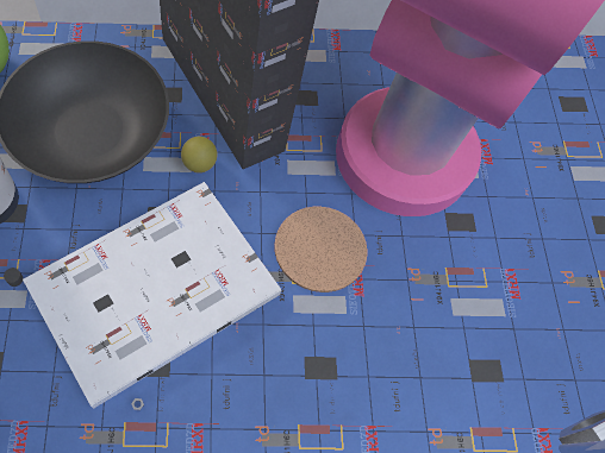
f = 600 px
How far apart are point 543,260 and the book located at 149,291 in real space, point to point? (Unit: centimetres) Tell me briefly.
39.2 centimetres
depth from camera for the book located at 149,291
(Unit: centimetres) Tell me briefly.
Maybe 54.5 centimetres.
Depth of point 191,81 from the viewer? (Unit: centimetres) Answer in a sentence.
It's roughly 66.4 centimetres from the lens.
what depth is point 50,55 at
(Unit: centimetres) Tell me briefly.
About 61.8 centimetres from the camera.
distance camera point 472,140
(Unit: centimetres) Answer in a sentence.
I'd say 64.7 centimetres.
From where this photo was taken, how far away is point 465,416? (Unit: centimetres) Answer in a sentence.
The depth is 55.5 centimetres.
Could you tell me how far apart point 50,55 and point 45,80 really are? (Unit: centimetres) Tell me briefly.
roughly 2.7 centimetres
